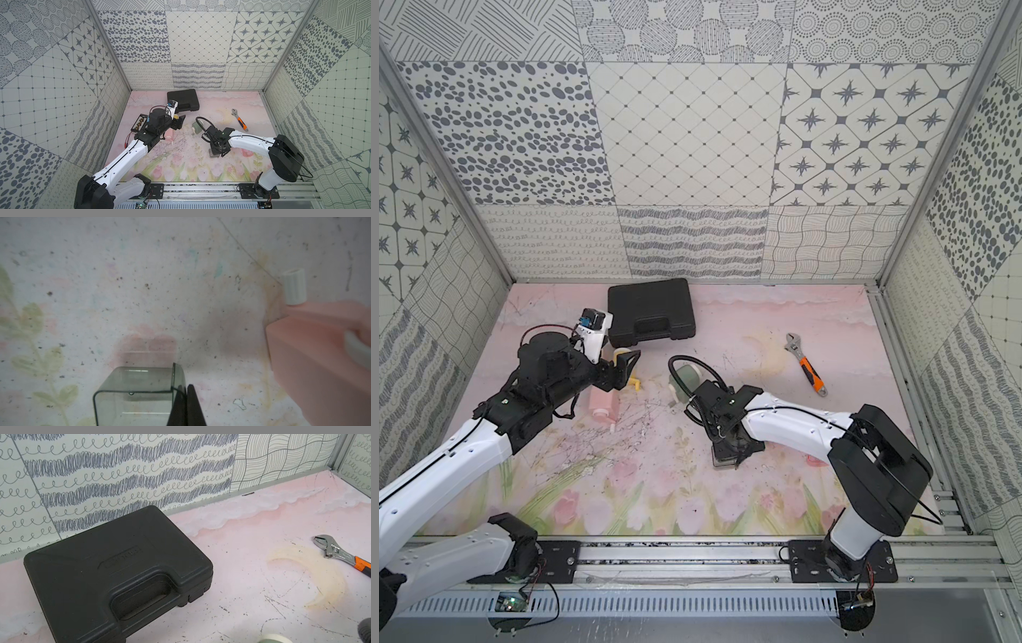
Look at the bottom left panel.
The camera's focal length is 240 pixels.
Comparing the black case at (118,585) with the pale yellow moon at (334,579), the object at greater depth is the pale yellow moon.
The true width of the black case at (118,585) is 22.8 centimetres.
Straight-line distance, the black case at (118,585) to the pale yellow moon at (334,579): 38.5 centimetres.
